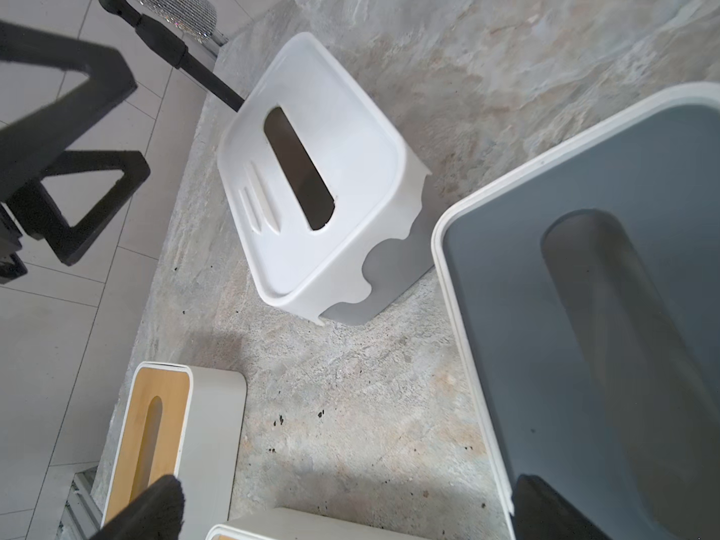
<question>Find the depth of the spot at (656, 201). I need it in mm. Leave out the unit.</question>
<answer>142</answer>
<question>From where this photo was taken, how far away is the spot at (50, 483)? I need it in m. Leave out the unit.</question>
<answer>0.491</answer>
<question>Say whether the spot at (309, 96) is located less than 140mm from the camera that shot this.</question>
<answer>no</answer>
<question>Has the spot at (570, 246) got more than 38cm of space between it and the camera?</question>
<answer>no</answer>
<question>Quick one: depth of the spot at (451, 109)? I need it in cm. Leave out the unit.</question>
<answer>28.9</answer>
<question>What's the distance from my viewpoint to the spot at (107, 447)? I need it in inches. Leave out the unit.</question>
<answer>19.0</answer>
